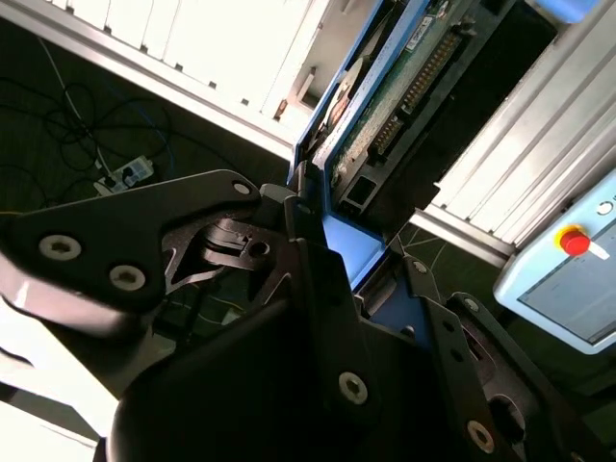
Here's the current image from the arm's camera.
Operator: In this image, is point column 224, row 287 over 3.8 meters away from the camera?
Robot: No.
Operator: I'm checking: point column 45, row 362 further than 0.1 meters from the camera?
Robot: No.
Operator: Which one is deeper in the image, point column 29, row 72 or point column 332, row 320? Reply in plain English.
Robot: I'd go with point column 29, row 72.
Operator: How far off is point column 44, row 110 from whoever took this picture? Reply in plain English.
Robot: Approximately 1.27 meters.
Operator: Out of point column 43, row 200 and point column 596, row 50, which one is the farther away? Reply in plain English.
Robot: Point column 43, row 200 is deeper.
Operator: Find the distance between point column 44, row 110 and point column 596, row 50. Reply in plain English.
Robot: Looks like 1.50 meters.
